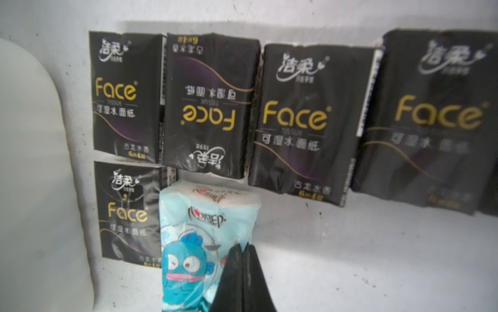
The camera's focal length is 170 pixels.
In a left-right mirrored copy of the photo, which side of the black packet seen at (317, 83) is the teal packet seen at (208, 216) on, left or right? right
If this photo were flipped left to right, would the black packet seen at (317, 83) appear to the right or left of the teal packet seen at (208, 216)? left
